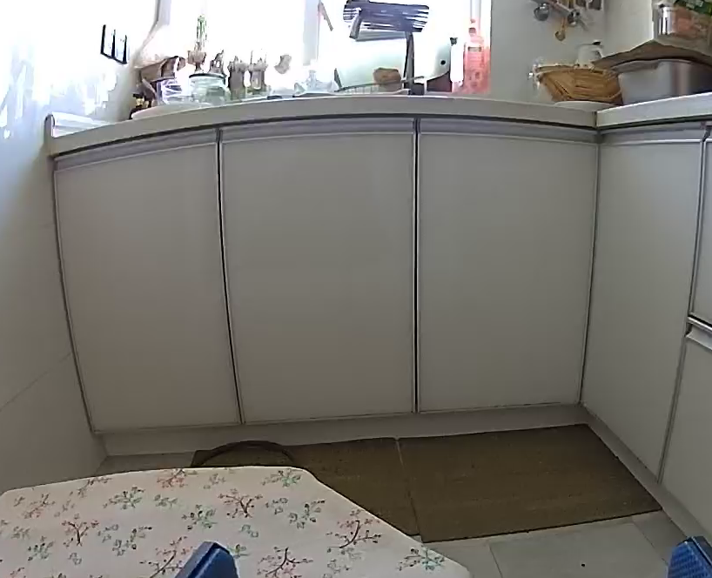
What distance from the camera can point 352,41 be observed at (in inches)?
54.42

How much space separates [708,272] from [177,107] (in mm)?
1164

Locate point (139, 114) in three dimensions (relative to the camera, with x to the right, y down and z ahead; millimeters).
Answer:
(-527, -435, 1179)

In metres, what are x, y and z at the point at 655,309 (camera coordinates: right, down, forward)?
(0.533, 0.020, 0.860)

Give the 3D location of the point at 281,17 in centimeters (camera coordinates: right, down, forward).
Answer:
(-27.8, -91.0, 162.4)

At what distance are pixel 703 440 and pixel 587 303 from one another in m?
0.492

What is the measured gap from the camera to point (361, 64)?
4.610 feet

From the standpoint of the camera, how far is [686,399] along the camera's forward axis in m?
0.751

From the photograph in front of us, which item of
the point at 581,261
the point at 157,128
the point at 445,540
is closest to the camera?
the point at 445,540

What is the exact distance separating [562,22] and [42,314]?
1665 mm

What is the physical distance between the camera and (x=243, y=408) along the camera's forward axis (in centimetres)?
117.8

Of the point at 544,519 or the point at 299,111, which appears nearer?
the point at 544,519

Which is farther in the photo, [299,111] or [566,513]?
[299,111]

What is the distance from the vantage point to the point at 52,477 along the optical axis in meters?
0.963

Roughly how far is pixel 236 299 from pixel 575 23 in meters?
1.357

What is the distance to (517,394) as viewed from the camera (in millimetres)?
1190

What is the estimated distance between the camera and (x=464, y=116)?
1060 millimetres

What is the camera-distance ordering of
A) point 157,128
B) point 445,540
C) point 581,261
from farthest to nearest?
point 581,261 → point 157,128 → point 445,540

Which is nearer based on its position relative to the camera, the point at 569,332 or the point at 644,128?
the point at 644,128

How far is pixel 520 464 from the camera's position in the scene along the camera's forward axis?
1.078 m

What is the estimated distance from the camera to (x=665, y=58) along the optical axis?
0.801m

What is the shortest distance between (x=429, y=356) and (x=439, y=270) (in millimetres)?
192

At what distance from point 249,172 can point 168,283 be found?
0.286 meters
